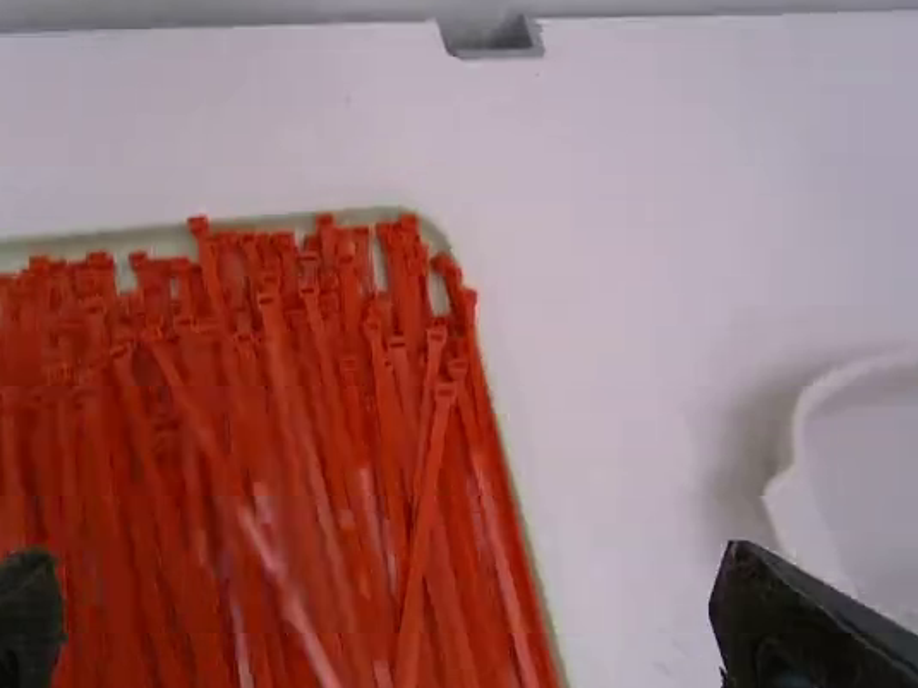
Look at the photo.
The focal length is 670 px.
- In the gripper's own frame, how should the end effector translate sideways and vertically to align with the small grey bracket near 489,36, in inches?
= right 2.7; up 2.2
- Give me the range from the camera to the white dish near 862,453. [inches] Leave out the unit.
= 14.2
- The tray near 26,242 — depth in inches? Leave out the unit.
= 12.0
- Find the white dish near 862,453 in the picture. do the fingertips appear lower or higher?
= Lower
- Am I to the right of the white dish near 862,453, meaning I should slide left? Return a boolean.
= False
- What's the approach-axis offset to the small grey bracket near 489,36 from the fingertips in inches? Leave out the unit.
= 16.3
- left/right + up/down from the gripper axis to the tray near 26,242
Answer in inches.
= left 6.5; down 0.9
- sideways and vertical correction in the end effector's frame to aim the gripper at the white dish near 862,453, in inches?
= right 10.2; down 5.6
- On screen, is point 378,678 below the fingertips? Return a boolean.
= True
